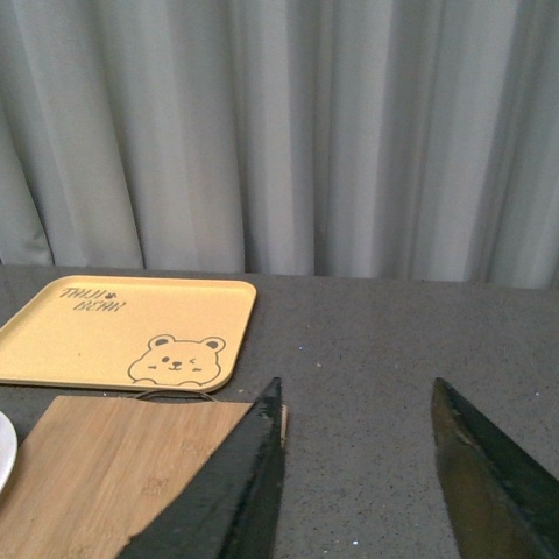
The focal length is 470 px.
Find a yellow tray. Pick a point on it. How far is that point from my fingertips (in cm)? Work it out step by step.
Where the fingertips would meet: at (345, 389), depth ≈ 10.0 cm
Yellow tray: at (92, 331), depth ≈ 60.3 cm
Ahead = object depth - fingertip depth = 60.3 - 10.0 = 50.3 cm
Right of the fingertips ≈ -29.1 cm
Down from the fingertips ≈ 3.8 cm
Distance = √(ahead² + right² + down²) = √(50.3² + (-29.1)² + 3.8²) = 58.2 cm
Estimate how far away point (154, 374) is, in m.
0.528
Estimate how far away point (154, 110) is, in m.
0.616
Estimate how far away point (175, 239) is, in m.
0.722
